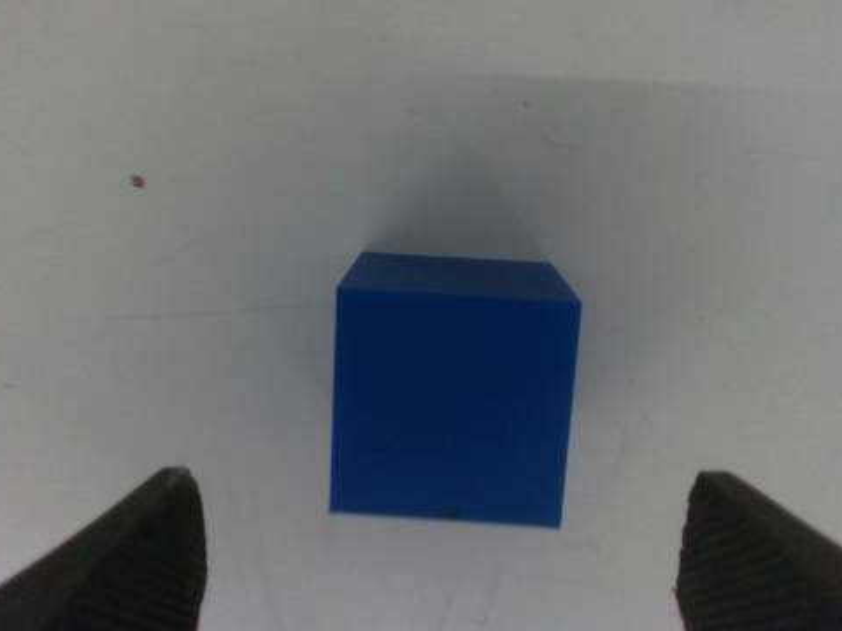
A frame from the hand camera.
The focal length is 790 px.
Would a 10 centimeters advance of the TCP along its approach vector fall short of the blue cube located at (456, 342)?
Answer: No.
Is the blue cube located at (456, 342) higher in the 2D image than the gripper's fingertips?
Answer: Yes.
